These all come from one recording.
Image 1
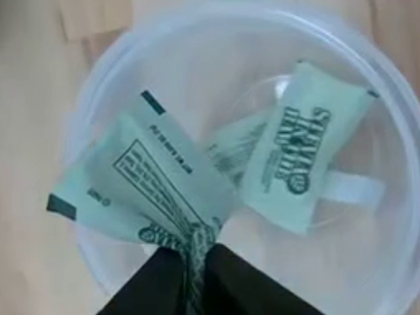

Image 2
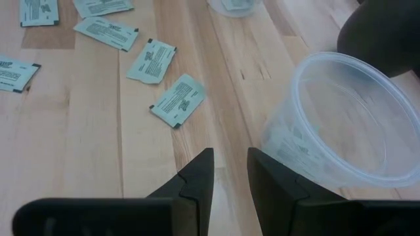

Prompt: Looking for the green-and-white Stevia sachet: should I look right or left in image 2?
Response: left

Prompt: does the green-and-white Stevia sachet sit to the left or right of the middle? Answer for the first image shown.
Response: right

